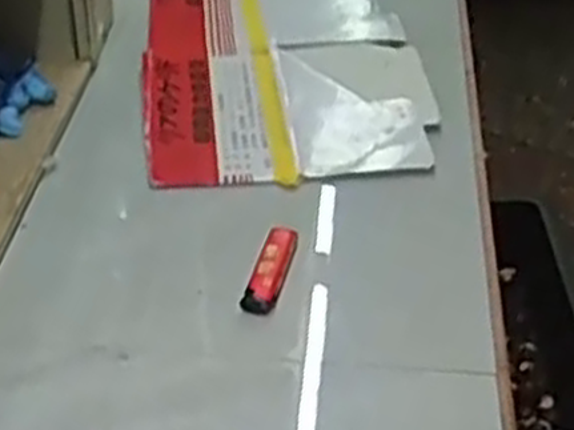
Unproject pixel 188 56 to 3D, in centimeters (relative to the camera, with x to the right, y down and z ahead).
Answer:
(-8.0, -12.8, 86.1)

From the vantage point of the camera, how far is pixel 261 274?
2.109ft

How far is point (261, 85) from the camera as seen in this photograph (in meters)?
0.818

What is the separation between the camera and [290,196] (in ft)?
2.395

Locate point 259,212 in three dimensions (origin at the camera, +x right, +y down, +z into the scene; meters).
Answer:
(-0.019, -0.001, 0.716)

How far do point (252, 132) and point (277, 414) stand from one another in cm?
27.5

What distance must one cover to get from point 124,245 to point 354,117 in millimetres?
208

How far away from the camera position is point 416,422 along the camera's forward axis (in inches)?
22.39

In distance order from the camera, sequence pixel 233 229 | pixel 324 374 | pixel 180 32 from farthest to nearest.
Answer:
pixel 180 32, pixel 233 229, pixel 324 374

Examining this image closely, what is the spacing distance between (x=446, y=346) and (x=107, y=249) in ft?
0.752

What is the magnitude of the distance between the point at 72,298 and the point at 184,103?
0.224m

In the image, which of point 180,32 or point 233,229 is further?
point 180,32

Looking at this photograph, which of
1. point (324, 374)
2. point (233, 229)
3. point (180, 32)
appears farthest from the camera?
point (180, 32)

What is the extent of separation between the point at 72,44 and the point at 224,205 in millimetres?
211

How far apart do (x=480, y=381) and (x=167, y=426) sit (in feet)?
0.584

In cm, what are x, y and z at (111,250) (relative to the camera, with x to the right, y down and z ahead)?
(-11.5, 2.4, 68.3)

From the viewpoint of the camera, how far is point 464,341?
60.9 cm

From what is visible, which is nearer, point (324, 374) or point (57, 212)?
point (324, 374)

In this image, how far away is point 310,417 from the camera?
55.2 centimetres

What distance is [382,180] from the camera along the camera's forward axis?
29.01 inches

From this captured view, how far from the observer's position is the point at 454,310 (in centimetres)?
63.1

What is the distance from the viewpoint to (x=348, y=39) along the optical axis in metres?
0.908
